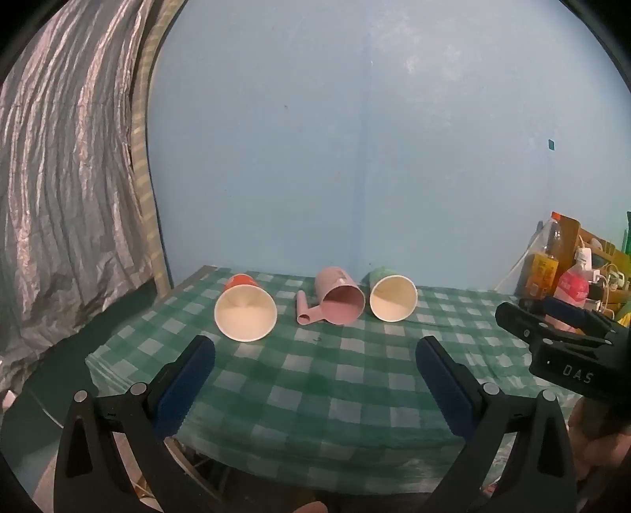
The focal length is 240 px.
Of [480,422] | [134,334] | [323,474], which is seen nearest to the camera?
[480,422]

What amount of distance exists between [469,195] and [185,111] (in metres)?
0.719

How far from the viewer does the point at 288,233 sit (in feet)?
1.773

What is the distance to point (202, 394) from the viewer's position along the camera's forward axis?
22.9cm

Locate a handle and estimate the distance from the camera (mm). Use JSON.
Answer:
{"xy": [302, 307], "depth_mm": 404}

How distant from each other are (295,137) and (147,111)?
0.448 m

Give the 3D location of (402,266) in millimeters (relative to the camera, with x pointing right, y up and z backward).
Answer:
(207, -1, -546)

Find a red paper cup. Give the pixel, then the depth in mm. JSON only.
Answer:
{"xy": [245, 307], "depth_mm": 354}

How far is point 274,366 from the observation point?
0.291 m

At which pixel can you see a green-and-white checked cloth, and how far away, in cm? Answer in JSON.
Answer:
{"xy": [315, 387], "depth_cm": 26.4}

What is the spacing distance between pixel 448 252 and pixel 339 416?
0.463m

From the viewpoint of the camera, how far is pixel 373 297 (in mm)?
413

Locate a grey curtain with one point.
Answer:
(59, 197)

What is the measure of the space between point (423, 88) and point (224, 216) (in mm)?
551

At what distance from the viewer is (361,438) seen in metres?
0.198

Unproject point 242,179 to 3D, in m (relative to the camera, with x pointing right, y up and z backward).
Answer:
(-0.161, 0.196, -0.505)

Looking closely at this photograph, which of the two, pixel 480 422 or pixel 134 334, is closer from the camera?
pixel 480 422

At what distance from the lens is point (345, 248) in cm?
54.2

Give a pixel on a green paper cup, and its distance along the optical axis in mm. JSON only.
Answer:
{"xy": [391, 294], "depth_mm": 443}

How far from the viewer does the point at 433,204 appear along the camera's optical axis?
0.487m

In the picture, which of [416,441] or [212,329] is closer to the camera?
[416,441]

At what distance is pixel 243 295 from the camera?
33.7cm
